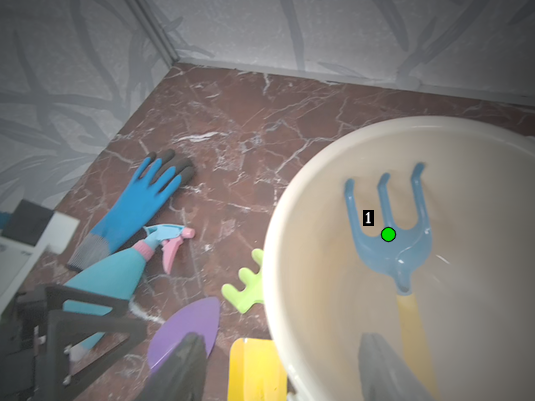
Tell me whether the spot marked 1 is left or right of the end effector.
right
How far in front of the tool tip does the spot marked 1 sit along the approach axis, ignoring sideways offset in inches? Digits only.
6.1
